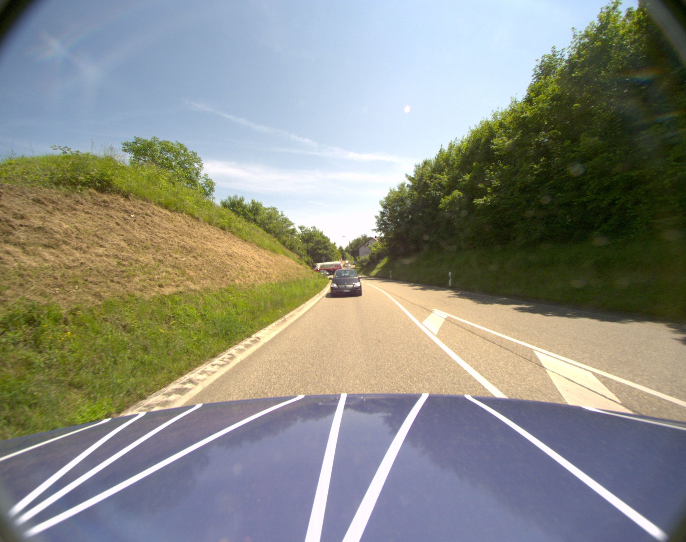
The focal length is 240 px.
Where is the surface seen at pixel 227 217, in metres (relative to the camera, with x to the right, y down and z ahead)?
(-8.68, -4.14, 17.84)

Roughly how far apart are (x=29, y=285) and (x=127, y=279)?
144 centimetres

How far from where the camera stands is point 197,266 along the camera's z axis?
24.7 feet

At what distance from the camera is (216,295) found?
6657mm

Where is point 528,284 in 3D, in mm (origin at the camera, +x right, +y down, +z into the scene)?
(8922, 508, 11642)

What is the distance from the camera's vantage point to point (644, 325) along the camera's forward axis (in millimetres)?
6101

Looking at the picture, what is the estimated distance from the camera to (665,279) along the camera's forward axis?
286 inches

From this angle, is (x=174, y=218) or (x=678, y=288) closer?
(x=678, y=288)

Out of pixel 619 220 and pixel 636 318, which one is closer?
pixel 636 318

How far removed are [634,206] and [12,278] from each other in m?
16.9

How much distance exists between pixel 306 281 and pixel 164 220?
1226 cm

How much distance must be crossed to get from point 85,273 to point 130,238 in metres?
2.06

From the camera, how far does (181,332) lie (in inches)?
179

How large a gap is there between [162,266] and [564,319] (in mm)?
11043

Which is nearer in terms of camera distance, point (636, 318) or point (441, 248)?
point (636, 318)

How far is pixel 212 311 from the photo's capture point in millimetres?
5849

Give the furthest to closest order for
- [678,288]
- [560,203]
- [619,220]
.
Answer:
[560,203]
[619,220]
[678,288]

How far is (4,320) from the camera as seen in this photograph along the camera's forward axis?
2.74 m

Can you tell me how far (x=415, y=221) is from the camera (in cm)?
3083

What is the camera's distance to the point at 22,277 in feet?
11.1

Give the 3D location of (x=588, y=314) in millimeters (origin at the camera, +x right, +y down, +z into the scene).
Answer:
(7480, 1260, 7393)

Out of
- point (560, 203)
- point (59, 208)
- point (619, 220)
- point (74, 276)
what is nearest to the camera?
point (74, 276)

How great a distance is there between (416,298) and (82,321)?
11.6m
